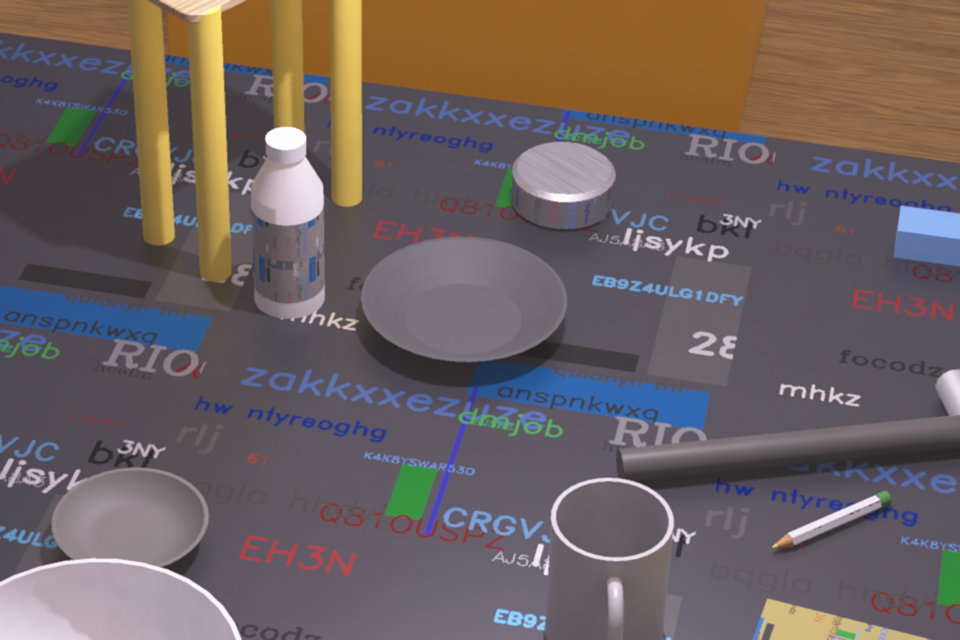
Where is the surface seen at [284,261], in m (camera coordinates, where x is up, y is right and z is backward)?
(0.045, -0.150, -1.946)

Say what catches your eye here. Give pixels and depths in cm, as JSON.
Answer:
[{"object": "bottle", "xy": [287, 229], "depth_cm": 192.7}, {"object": "plate", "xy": [464, 299], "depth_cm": 199.8}]

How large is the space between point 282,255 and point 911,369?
1.606 ft

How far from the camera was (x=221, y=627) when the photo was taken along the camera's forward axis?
1619 millimetres

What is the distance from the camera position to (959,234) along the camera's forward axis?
2046 millimetres

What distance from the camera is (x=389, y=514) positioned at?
180.4cm

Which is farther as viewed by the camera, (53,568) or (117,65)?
(117,65)

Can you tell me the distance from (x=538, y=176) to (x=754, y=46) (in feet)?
5.03

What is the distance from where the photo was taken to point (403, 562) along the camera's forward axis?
69.51 inches

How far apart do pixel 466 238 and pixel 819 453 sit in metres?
0.35

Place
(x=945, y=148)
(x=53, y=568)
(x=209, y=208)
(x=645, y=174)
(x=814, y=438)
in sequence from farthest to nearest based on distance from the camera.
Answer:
(x=945, y=148)
(x=645, y=174)
(x=209, y=208)
(x=814, y=438)
(x=53, y=568)

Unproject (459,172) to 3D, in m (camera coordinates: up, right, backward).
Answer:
(0.124, -0.017, -2.144)

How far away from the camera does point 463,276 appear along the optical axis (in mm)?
2017

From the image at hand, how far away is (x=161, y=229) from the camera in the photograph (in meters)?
2.04

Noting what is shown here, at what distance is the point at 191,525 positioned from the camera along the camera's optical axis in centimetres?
177.5

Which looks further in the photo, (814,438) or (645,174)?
(645,174)

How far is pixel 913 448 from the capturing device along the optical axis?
1.86m

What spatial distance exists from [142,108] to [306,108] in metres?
0.27
